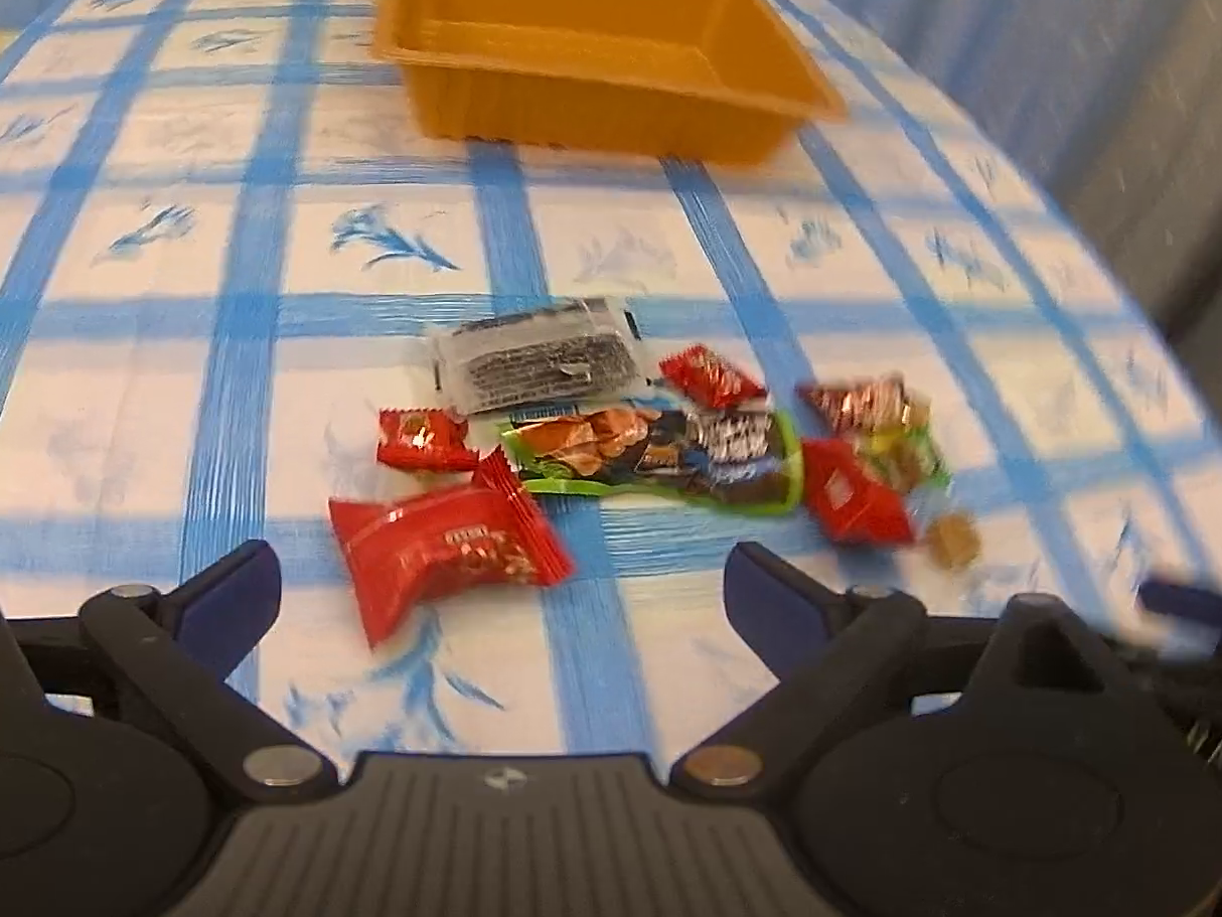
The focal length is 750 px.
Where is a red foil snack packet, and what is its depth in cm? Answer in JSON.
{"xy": [431, 547], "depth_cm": 21.8}
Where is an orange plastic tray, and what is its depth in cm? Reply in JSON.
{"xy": [531, 42], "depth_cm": 51.2}
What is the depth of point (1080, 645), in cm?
6.6
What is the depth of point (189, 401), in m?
0.28
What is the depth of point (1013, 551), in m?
0.27
